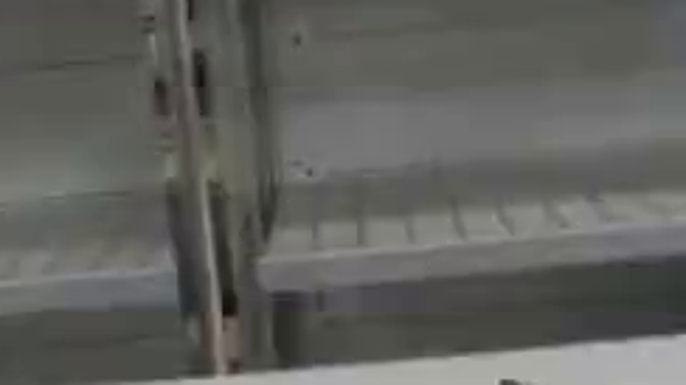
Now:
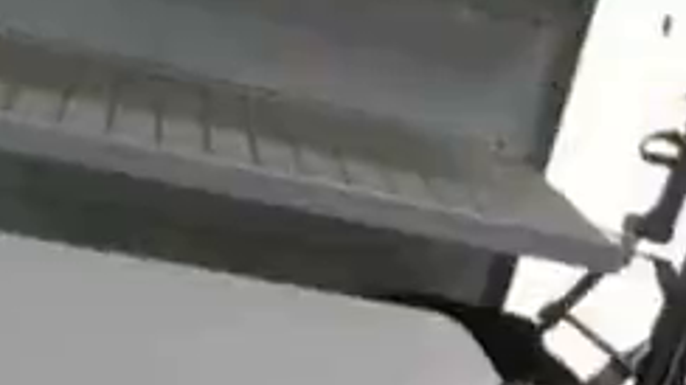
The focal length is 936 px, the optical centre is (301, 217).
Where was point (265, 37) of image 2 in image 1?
[563, 99]
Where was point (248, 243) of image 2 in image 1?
[609, 303]
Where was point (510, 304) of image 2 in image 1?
out of view
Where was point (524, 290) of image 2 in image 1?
out of view
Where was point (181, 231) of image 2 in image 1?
[538, 311]
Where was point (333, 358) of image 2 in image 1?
out of view
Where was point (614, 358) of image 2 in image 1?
out of view
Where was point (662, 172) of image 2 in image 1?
out of view
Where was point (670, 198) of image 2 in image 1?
out of view
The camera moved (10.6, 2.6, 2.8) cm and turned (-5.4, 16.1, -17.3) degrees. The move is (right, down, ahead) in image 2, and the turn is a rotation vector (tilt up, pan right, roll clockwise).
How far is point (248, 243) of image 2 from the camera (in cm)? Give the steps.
Same point in image 1: (609, 303)
Lens distortion: small
With the camera's turn undone = (609, 303) rotated by (5.4, -16.1, 17.3) degrees = (314, 258)
Disparity in x = 314 - 248 = 66 px
Pixels from centre = 314 - 301 = 13 px
Depth = (focal length * move right - pixels from centre * move ahead) / disparity = (936 * 10.6 - 13 * 2.8) / 66 = (9921.6 - 36.4) / 66 = 9885.2 / 66 = 149.8 cm
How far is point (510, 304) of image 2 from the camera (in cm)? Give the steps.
Same point in image 1: out of view, so can't triangulate
Depth by eye ≈ 158.5 cm
